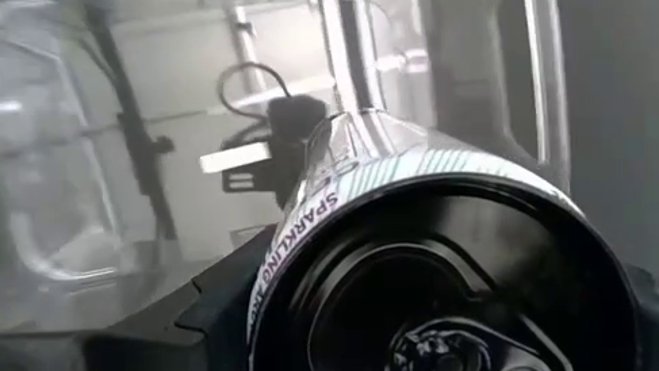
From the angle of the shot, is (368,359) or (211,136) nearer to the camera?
(368,359)

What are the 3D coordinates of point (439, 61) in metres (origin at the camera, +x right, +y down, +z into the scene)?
(0.064, -0.072, 0.250)

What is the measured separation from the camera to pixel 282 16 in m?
0.24

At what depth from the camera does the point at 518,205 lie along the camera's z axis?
69 mm

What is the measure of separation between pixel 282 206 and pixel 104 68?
0.386 ft

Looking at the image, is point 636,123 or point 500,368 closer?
point 500,368

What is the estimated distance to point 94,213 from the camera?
0.24m

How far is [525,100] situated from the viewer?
0.26 meters

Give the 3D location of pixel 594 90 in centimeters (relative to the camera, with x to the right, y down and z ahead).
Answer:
(17.2, -6.2, 26.9)

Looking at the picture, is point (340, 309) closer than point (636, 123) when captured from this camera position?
Yes

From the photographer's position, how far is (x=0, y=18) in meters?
0.23

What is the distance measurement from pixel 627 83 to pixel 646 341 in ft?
0.90

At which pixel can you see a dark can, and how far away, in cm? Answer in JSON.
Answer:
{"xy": [437, 286], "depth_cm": 7.1}

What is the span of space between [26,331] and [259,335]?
0.24 metres

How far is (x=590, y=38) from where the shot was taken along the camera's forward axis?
0.26 meters

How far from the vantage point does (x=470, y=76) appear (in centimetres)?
25.3

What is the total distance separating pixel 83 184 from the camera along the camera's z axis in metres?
0.24

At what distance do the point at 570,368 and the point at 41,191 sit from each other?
0.26 meters
